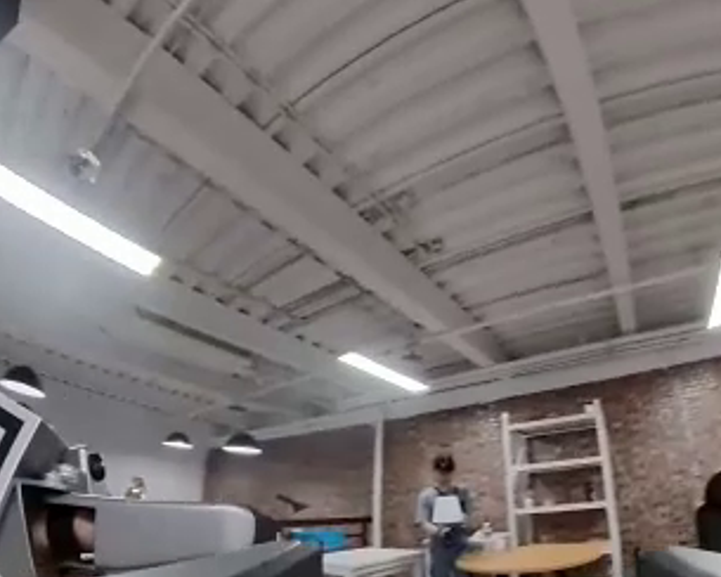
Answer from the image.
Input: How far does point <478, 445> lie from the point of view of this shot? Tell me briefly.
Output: The range from the camera to point <478, 445> is 3.97 metres.
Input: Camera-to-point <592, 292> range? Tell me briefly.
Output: The distance between the lens and point <592, 292> is 2.97 metres.
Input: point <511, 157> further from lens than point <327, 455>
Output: No.
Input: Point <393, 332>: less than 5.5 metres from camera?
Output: Yes.
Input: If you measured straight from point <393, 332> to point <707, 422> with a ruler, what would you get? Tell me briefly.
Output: Going straight from point <393, 332> to point <707, 422> covers 3.64 metres.
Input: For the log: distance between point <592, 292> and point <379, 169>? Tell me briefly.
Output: The 3D distance between point <592, 292> and point <379, 169> comes to 2.31 metres.
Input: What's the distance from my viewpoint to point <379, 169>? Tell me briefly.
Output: Point <379, 169> appears at a camera distance of 2.28 metres.
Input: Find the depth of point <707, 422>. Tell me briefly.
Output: Point <707, 422> sits 2.29 metres from the camera.
